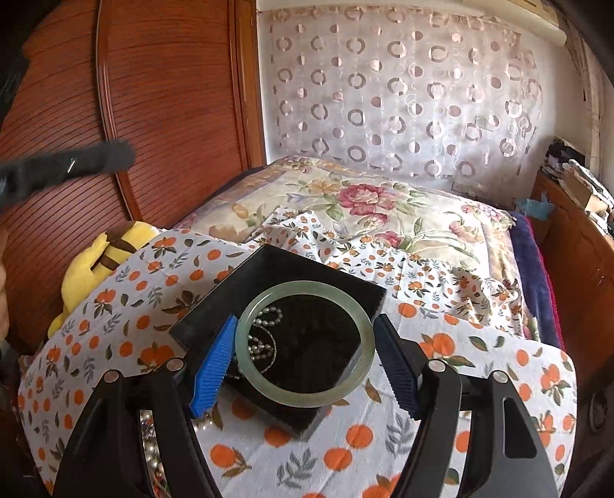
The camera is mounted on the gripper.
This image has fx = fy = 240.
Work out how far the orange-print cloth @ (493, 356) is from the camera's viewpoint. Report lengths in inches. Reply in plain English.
Along the camera's viewing axis, the orange-print cloth @ (493, 356) is 6.7 inches out.
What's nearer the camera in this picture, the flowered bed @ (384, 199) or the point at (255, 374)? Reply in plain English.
Weighing the flowered bed @ (384, 199) against the point at (255, 374) for camera distance, the nearer is the point at (255, 374).
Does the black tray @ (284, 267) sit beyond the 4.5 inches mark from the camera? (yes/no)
Yes.
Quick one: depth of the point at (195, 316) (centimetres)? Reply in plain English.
The range from the camera to the point at (195, 316) is 17.6 centimetres.
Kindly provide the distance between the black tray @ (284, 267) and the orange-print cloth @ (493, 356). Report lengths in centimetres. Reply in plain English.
The segment joining the black tray @ (284, 267) and the orange-print cloth @ (493, 356) has a length of 23.7 centimetres.
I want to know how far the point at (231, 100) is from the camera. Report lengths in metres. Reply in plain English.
From the lens, the point at (231, 100) is about 0.963 metres away.
